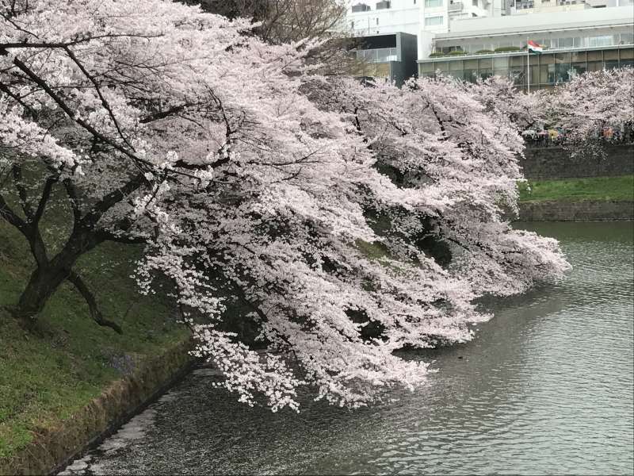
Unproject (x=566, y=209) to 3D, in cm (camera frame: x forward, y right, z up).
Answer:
(5231, 1670, 189)

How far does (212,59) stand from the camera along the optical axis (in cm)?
1521

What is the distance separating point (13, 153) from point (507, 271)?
68.0 ft

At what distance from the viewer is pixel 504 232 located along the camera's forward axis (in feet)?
106

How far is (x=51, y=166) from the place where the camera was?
1515 cm

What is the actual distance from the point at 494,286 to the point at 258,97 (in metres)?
14.8

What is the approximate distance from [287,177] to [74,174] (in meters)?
4.11

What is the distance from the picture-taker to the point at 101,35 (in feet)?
39.8

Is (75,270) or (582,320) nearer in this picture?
(75,270)

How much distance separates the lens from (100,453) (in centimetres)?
1407

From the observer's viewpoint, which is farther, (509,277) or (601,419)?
(509,277)

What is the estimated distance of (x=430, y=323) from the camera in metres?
21.5

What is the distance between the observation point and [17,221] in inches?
604

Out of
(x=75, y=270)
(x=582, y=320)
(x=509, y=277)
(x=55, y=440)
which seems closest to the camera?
(x=55, y=440)

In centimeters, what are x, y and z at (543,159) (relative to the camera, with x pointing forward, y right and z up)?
(5925, 1717, 599)

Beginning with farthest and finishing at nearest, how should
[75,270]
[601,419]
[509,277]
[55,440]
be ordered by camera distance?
[509,277] → [75,270] → [601,419] → [55,440]

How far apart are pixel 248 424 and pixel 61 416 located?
3.68 meters

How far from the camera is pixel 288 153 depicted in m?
15.7

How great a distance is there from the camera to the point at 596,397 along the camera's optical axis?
17.3 m

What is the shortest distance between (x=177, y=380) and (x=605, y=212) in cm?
4024

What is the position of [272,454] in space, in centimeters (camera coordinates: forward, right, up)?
(1413, -81, -391)

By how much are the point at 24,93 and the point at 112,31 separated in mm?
1929

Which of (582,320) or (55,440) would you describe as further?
(582,320)
